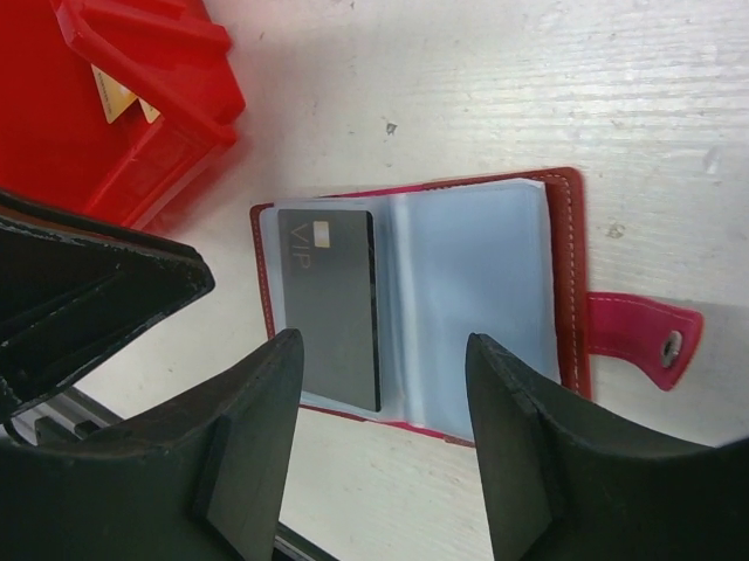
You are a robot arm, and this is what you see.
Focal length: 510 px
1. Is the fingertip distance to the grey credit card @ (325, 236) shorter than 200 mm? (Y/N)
Y.
